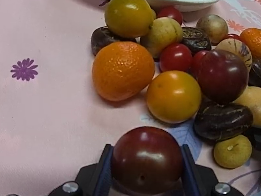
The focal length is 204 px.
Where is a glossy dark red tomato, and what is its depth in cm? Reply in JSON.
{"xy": [147, 160], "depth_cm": 9.6}
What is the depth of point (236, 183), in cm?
12.8
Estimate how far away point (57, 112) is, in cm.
13.4
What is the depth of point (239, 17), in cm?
31.6
